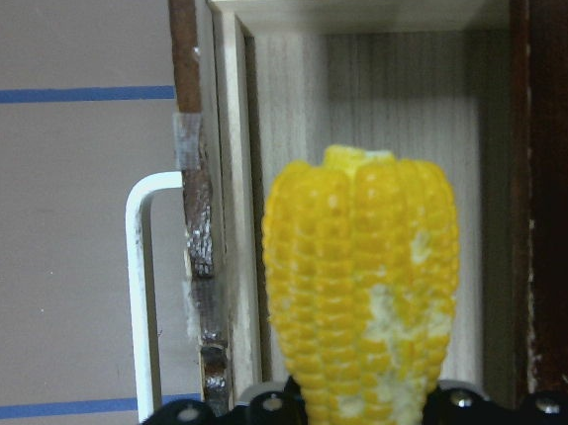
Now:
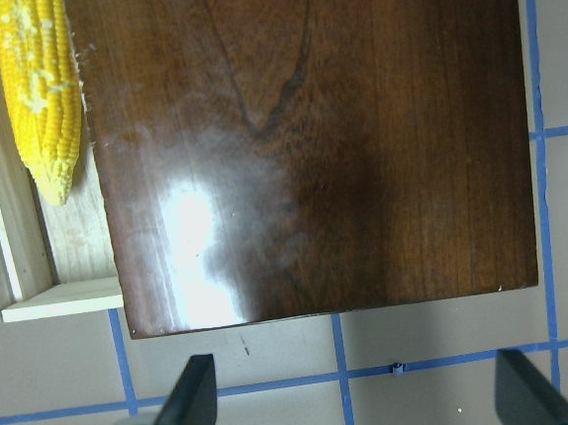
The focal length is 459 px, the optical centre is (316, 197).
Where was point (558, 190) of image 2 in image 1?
out of view
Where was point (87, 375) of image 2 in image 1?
out of view
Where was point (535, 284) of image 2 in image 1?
out of view
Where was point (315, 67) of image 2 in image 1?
out of view
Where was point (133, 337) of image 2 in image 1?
out of view
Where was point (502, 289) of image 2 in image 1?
out of view
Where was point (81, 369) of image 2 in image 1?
out of view
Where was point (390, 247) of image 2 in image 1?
out of view
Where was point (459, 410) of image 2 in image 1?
out of view
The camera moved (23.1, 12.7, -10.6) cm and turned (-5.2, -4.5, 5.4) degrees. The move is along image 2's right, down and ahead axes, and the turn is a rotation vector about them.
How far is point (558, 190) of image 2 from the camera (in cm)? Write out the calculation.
Match in image 1: out of view, so can't triangulate
Depth ≈ 50.3 cm
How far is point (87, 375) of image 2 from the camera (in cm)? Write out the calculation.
Match in image 1: out of view, so can't triangulate
Depth ≈ 51.6 cm
